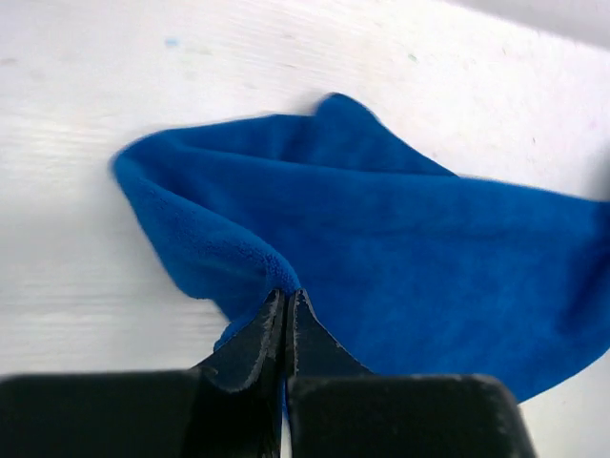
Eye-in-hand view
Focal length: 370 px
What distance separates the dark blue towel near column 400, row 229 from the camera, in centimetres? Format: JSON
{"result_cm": 25.5}
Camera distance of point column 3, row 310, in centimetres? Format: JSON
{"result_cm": 18.7}
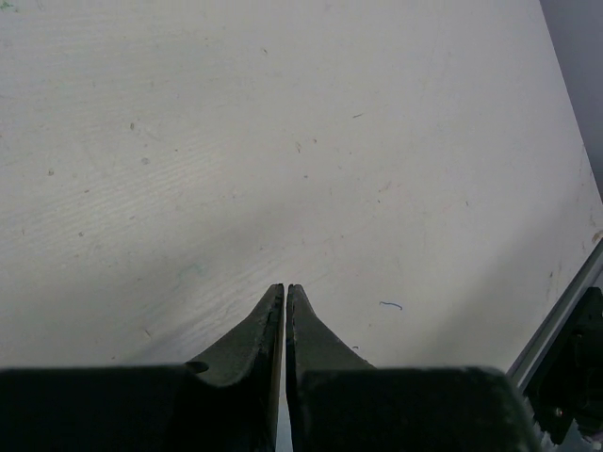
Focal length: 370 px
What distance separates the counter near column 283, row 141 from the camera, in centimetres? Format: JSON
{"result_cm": 23.8}
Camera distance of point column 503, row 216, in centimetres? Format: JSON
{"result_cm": 37.2}
